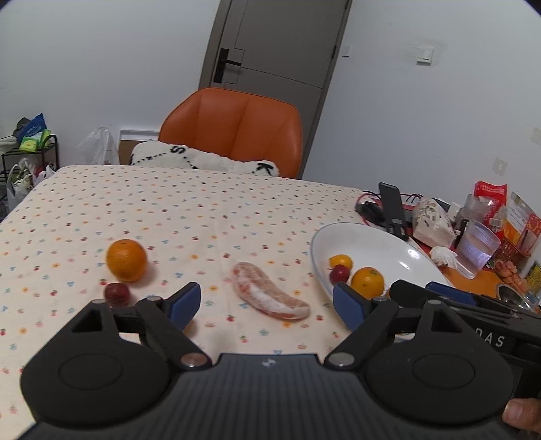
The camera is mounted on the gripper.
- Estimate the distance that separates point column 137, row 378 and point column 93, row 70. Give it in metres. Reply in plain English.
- The Euclidean distance from point column 137, row 378 to point column 93, row 70 measures 1.844 m.
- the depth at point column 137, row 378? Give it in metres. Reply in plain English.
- Seen from the camera, point column 137, row 378 lies at a depth of 0.047 m.
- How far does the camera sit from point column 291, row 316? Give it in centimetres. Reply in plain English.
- The distance from the camera to point column 291, row 316 is 22.1 cm.
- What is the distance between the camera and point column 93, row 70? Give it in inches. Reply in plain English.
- Point column 93, row 70 appears at a camera distance of 43.0 in.
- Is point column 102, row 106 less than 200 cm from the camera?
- yes
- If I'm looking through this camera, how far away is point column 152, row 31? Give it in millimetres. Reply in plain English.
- In this image, the depth of point column 152, row 31 is roughly 1092 mm.
